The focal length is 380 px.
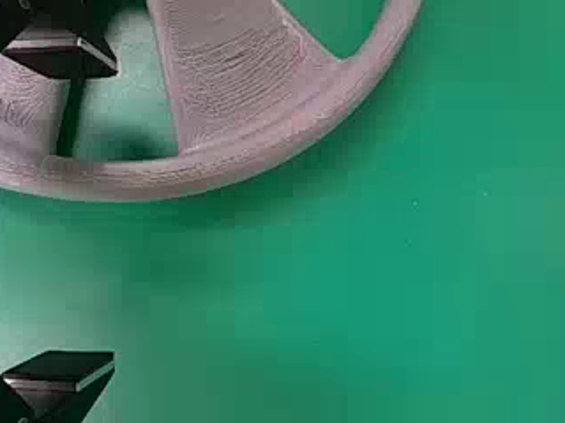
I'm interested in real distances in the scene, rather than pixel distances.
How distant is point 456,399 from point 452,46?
0.799ft

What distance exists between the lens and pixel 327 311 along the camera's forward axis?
249 mm

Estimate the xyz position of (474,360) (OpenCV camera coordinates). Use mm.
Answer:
(135, 105, 259)

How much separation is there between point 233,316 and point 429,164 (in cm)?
16.3

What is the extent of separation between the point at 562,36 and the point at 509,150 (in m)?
0.09

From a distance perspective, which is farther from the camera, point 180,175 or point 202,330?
point 202,330

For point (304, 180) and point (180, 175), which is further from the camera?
point (304, 180)

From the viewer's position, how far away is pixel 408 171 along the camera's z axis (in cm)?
25.0

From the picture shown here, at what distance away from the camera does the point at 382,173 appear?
24.9cm

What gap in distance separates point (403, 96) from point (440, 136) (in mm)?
37

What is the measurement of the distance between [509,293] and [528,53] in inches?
6.64

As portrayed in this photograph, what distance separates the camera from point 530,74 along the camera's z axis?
25.6 cm

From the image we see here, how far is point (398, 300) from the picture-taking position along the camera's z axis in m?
0.25

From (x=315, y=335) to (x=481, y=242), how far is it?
0.429 feet

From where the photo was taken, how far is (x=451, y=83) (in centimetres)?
25.1

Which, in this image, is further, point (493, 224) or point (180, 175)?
point (493, 224)

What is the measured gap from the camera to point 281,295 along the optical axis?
246 mm

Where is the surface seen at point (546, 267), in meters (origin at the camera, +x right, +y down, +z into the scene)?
(0.190, 0.040, 0.263)

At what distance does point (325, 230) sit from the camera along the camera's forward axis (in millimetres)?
247

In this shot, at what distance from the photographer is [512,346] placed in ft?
0.86

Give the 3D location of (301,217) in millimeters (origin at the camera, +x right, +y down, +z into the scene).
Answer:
(12, 4, 246)
